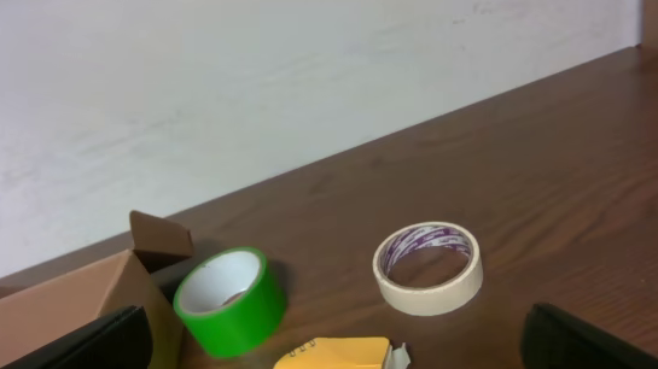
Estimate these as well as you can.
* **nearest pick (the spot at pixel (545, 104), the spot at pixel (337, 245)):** The spot at pixel (337, 245).
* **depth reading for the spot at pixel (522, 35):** 0.59 meters.
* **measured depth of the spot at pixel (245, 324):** 0.32 meters.
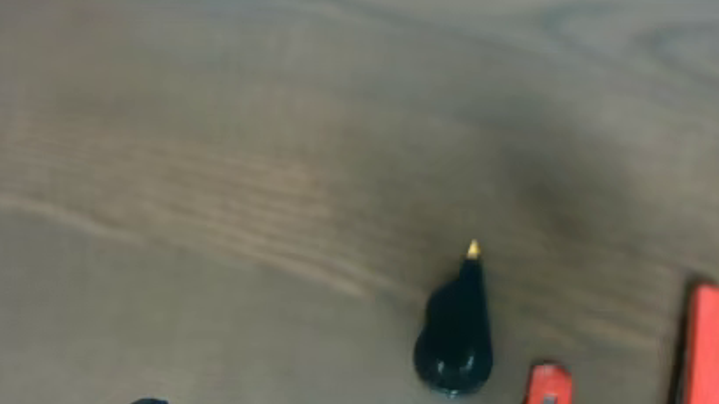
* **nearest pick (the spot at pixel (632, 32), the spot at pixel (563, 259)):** The spot at pixel (563, 259).
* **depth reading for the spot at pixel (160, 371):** 0.36 meters.
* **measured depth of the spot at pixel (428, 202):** 0.39 meters.
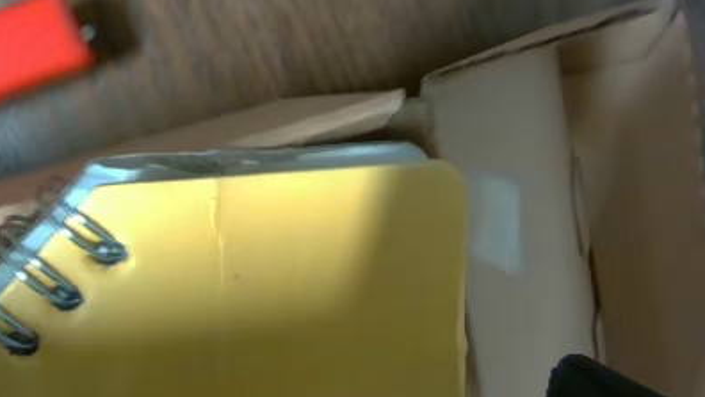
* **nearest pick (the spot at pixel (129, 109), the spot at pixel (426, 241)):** The spot at pixel (426, 241).
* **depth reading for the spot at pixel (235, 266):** 0.08 meters.
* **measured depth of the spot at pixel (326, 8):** 0.20 meters.
